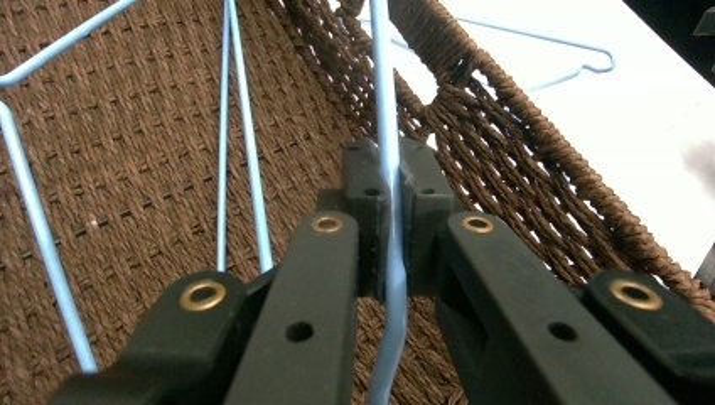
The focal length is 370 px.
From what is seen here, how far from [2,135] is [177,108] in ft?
0.287

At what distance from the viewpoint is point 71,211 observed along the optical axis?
0.625 feet

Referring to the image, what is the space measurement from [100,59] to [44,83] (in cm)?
3.4

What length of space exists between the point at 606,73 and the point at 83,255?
538 millimetres

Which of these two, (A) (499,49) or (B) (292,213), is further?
(A) (499,49)

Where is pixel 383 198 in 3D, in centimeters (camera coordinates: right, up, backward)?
(0.6, 0.1, -8.8)

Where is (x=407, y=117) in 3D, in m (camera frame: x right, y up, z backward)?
(0.031, 0.053, -0.227)

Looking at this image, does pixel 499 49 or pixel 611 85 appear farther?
pixel 611 85

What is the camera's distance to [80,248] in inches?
7.27

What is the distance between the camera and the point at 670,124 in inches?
17.02

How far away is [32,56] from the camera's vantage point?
21.8 cm

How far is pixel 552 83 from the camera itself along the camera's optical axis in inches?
15.39

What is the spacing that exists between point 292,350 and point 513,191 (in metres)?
0.169

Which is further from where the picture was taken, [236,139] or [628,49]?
[628,49]

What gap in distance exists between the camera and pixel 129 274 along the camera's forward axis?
18.7 centimetres

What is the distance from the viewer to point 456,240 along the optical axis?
0.076 metres

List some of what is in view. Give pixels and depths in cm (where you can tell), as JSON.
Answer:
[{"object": "basket", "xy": [540, 169], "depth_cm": 17.6}, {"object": "sheet", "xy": [612, 112], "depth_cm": 40.6}, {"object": "held hanger", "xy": [387, 102]}]

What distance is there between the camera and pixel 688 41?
0.546 m
